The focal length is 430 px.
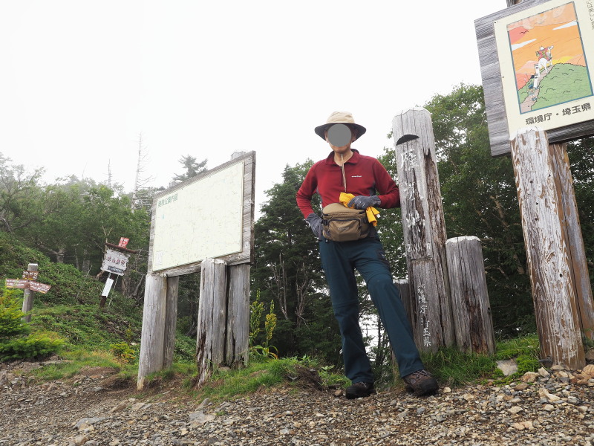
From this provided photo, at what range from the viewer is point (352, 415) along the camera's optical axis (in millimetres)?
2992

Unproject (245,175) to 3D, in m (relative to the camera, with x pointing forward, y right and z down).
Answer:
(5.27, -0.64, -0.59)

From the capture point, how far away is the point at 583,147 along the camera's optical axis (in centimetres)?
1239

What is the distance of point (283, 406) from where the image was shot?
3451 mm

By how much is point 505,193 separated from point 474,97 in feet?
14.4

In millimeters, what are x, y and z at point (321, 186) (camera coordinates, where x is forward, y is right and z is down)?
(3826, 217, -324)

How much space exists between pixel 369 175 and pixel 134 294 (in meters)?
23.5

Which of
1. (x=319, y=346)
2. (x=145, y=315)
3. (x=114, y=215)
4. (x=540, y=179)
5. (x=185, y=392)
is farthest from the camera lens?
(x=114, y=215)

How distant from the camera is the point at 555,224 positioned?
9.87 ft

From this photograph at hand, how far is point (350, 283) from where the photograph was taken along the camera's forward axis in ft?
12.0

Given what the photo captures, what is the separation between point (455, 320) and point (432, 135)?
5.35 feet

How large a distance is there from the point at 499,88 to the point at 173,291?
484 cm

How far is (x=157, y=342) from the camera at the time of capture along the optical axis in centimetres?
584

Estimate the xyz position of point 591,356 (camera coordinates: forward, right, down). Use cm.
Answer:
(285, 197, 89)

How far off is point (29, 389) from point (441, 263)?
6657 millimetres

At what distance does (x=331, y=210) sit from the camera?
11.8 feet

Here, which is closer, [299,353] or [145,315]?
[145,315]

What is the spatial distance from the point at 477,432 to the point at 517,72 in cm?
286

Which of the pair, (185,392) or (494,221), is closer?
(185,392)

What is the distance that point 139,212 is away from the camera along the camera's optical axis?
26.6 meters

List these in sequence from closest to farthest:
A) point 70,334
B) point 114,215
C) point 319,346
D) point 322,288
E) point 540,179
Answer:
point 540,179, point 70,334, point 319,346, point 322,288, point 114,215

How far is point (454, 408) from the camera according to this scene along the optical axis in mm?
2639

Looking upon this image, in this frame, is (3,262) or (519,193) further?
(3,262)
